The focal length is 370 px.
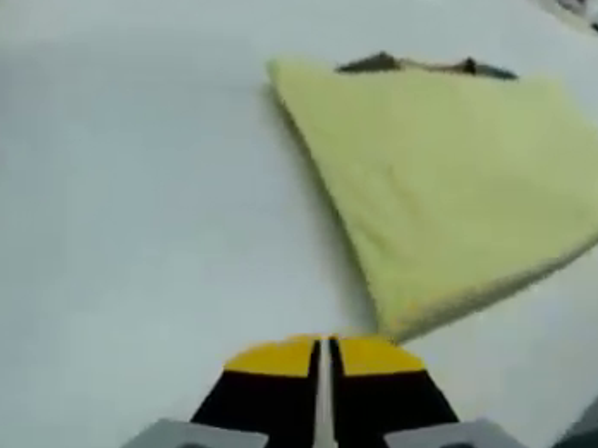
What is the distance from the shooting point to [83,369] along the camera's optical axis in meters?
0.123

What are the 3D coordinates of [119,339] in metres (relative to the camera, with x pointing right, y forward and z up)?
(-0.075, 0.135, -0.050)

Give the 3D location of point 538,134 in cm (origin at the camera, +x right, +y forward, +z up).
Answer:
(23.0, 28.9, 7.9)

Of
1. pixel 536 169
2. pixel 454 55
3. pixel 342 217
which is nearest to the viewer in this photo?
pixel 342 217

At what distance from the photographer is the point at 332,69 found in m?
0.278

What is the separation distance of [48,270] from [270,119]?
0.163m

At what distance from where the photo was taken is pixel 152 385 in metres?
0.127

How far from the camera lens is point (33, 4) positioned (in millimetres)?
292

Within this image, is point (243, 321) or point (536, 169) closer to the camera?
point (243, 321)

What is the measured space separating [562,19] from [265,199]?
145.3 cm

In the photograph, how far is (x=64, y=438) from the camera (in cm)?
10.4

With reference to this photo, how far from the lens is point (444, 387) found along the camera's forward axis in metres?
0.146

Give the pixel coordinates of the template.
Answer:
(423, 67)

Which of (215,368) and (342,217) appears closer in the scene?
(215,368)

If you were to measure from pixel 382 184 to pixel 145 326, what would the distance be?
148 mm

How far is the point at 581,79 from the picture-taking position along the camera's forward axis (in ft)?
1.596

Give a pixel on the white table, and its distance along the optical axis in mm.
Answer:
[73,157], 183 mm

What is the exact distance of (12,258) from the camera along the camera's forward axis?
5.52 inches

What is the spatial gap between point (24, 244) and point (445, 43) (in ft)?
1.530
